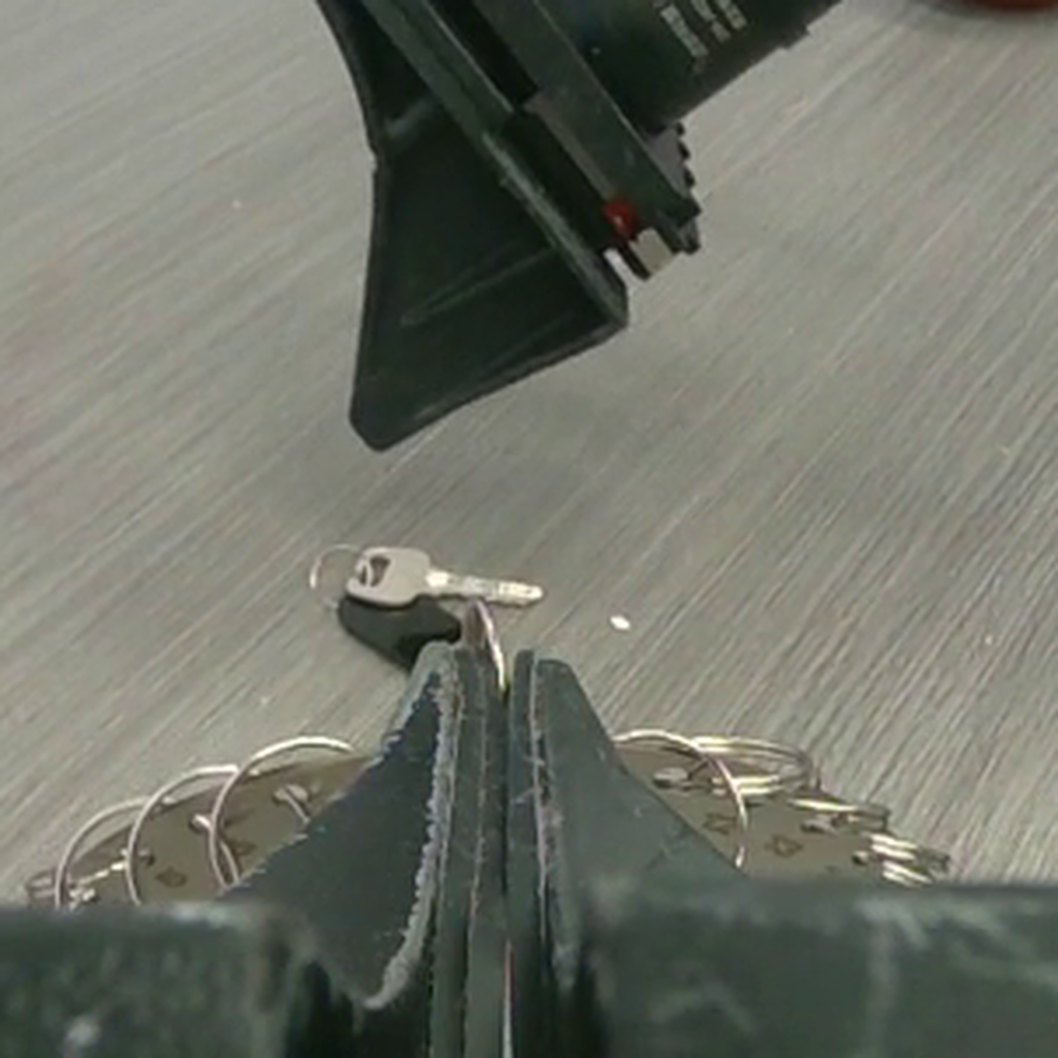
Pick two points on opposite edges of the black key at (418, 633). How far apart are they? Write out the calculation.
Real size ≈ 2.9 cm
Edges: (350, 633), (459, 633)
Apparent size = 459 − 350 = 109 px
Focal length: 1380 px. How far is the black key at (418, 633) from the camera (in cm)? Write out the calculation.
Depth = focal length × real size / apparent size = 1380 × 2.9 / 109 = 36.7 cm
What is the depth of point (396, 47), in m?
0.277
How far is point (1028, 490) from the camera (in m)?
0.397
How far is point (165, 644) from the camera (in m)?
0.370
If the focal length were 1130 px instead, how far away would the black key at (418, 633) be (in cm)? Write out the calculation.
Depth = focal length × real size / apparent size = 1130 × 2.9 / 109 = 30.1 cm
